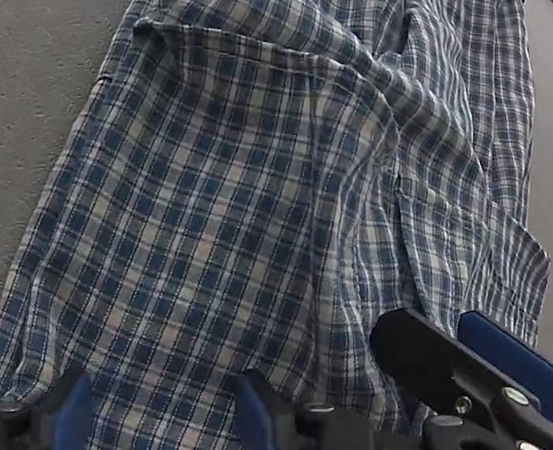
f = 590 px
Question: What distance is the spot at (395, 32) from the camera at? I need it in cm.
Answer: 25.7cm

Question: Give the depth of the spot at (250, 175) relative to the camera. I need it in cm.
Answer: 18.8cm

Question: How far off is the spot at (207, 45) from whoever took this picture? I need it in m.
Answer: 0.181m

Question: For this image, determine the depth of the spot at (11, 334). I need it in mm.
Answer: 144mm

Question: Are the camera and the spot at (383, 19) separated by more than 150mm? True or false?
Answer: True

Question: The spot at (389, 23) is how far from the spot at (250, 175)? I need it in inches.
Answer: 4.8in

